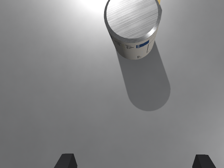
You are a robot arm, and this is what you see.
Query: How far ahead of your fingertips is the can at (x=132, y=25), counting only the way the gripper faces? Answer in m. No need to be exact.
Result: 0.17
